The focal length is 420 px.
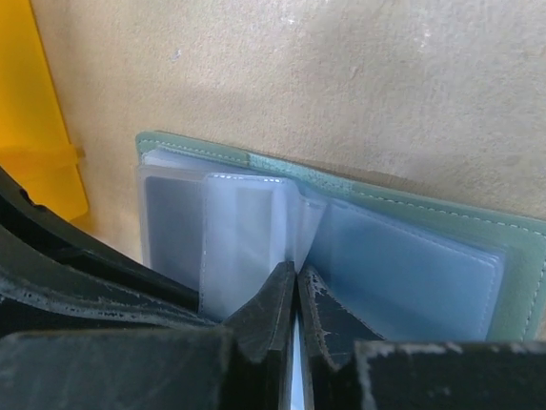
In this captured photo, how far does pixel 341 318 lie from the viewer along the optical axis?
0.294ft

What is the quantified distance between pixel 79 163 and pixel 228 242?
0.114m

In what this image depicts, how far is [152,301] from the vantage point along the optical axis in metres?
0.130

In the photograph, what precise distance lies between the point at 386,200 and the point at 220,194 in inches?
2.37

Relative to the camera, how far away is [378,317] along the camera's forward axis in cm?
13.8

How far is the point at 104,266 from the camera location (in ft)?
0.417

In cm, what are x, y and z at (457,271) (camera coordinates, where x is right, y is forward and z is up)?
(5.5, 11.8, -2.0)

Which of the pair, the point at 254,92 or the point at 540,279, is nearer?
the point at 540,279

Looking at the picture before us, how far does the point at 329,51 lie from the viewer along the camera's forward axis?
12.5 centimetres

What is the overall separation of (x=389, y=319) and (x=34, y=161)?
171 millimetres

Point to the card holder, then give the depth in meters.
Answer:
(530, 264), 0.107 meters

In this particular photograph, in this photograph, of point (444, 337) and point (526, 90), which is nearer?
point (526, 90)

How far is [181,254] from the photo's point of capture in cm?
16.5

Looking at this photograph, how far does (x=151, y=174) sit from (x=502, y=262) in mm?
131

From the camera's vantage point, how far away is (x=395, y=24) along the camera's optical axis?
111 millimetres

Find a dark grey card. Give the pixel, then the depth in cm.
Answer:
[172,221], 16.5 cm

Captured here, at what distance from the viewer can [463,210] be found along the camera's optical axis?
0.374ft

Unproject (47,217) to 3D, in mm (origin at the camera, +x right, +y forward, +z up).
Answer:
(-65, 124, -4)
